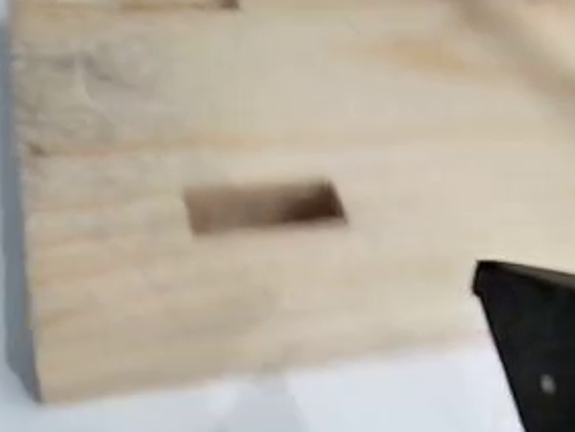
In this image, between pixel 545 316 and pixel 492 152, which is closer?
pixel 545 316

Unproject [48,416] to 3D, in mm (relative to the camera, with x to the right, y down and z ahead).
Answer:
(-52, 44, 128)

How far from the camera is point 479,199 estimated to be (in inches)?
6.20

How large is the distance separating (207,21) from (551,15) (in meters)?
0.12

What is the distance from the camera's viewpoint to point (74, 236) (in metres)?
0.12

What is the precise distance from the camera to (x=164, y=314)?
11.6 centimetres

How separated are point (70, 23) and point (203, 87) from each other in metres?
0.04

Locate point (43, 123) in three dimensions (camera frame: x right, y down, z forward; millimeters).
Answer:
(-56, -21, 139)

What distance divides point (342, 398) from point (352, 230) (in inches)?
1.68

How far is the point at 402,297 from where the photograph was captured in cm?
13.3

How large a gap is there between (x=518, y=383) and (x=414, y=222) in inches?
2.18

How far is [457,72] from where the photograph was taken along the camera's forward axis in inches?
7.69

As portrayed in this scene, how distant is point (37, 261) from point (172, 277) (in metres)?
0.03

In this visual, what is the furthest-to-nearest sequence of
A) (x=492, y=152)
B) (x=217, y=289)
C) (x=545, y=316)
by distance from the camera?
(x=492, y=152)
(x=217, y=289)
(x=545, y=316)

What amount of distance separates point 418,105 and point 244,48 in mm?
49

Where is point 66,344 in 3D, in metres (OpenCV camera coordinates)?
(-0.044, 0.026, 0.118)

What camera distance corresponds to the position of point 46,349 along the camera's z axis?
11.8 centimetres

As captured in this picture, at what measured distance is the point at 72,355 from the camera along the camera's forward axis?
12.0 cm

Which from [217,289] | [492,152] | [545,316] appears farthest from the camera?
[492,152]

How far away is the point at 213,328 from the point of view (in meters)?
0.12

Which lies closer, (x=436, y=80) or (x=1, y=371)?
(x=1, y=371)

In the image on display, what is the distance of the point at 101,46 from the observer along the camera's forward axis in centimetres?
15.9

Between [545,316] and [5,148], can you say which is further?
[5,148]
